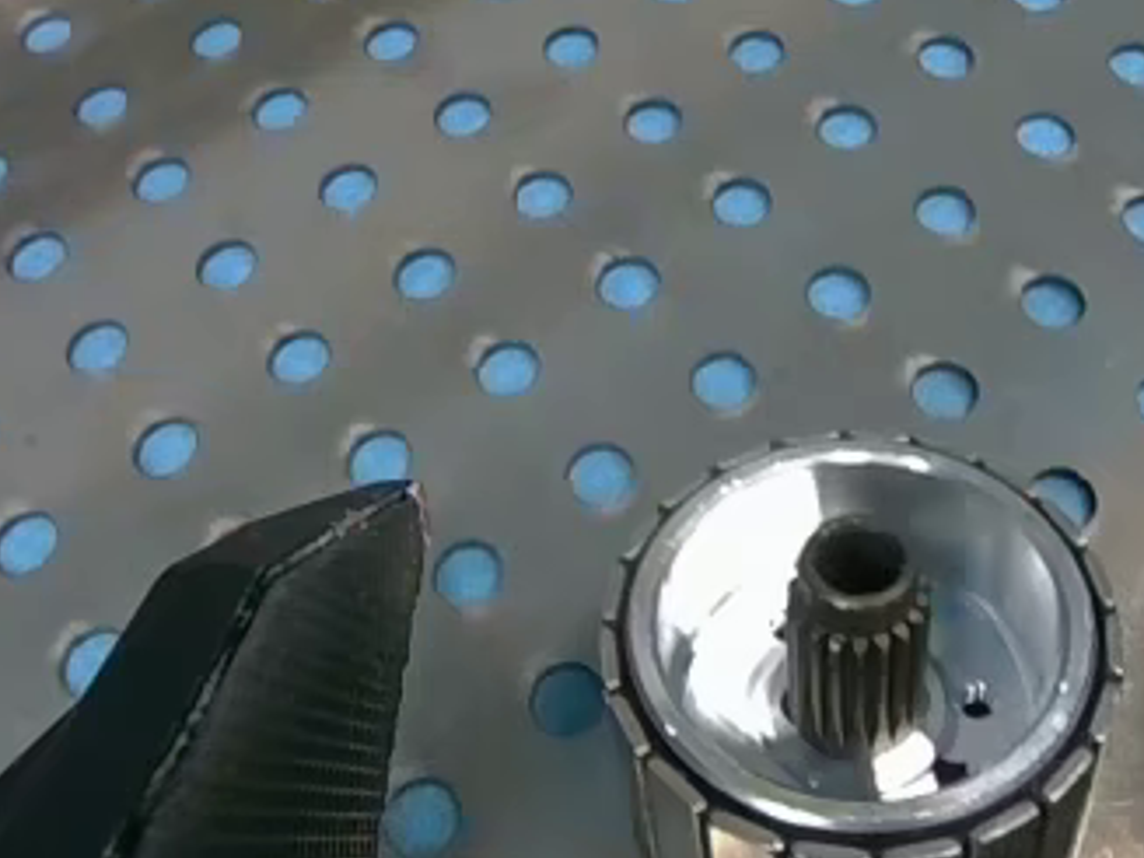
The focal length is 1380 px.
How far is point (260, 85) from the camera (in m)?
0.160
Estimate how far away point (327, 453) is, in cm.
13.5
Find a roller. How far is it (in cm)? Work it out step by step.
Location: (855, 712)
Edge pixels: (632, 763), (1119, 666)
Size in pixels = √((1119 - 632)² + (763 - 666)²) = 497 px
Actual size ≈ 3.4 cm
Distance = focal length · actual size / size in pixels = 1380 · 3.4 / 497 = 9.4 cm
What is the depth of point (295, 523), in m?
0.091
